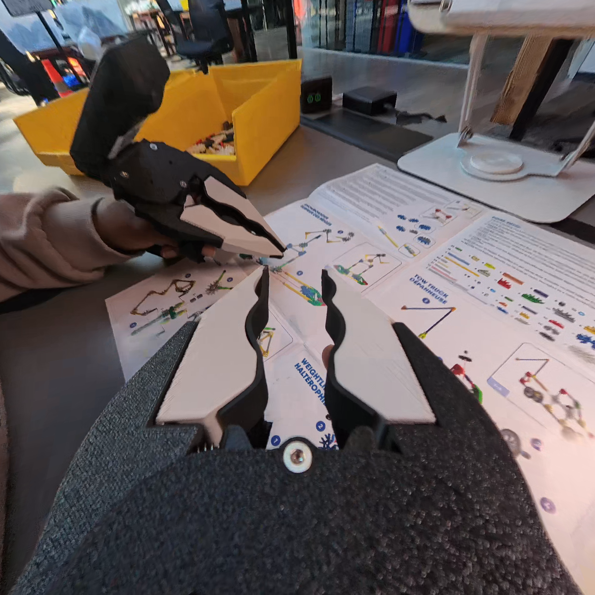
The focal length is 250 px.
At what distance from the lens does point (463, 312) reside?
0.222m

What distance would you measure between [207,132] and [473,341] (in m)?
0.625

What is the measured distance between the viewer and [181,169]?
0.231 meters

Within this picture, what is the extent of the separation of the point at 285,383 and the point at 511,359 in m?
0.176

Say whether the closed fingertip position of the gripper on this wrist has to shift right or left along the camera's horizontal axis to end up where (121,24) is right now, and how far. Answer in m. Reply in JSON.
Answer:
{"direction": "left", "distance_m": 1.319}

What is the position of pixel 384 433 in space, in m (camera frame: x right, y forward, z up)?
(0.022, 0.063, -0.034)

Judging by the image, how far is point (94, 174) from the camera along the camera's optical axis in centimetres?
21.2

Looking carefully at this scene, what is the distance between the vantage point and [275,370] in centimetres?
21.0

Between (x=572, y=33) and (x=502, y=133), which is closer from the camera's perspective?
(x=572, y=33)

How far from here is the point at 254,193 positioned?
1.281 feet

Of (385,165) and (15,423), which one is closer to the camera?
(15,423)

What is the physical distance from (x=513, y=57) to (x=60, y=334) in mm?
4889

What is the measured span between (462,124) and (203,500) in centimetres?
51.0

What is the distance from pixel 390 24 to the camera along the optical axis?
11.825ft

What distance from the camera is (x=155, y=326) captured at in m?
0.252

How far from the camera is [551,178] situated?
1.058 ft

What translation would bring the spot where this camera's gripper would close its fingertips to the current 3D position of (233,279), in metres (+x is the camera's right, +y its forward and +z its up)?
(-0.072, 0.128, 0.005)

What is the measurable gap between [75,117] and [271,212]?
0.515 m

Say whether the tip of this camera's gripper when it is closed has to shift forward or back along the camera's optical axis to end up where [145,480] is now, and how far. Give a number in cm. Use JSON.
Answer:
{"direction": "back", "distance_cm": 10.1}

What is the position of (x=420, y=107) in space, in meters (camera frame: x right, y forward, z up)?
(1.152, 2.341, 1.777)

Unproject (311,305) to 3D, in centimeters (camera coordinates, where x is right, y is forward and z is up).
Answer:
(1.4, 24.6, -0.8)

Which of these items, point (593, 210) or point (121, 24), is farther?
point (121, 24)

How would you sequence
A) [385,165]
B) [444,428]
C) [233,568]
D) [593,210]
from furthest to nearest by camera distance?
[385,165]
[593,210]
[444,428]
[233,568]

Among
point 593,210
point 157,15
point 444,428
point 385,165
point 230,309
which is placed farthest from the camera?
point 157,15

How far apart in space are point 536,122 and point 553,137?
270mm

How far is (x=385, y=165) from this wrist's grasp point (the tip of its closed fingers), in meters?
0.346

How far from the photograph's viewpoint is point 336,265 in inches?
10.83
